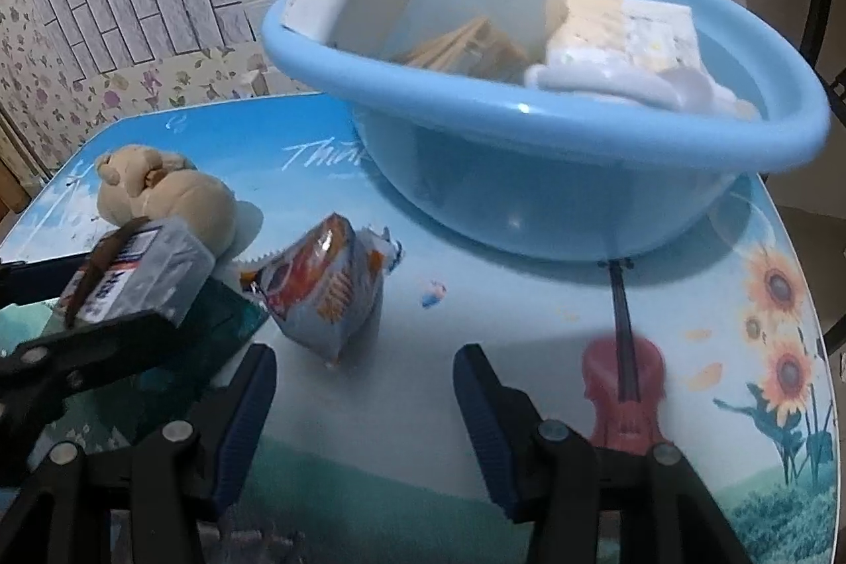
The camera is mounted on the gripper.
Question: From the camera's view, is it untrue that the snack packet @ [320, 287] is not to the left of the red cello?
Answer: yes

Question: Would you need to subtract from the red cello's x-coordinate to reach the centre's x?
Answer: yes

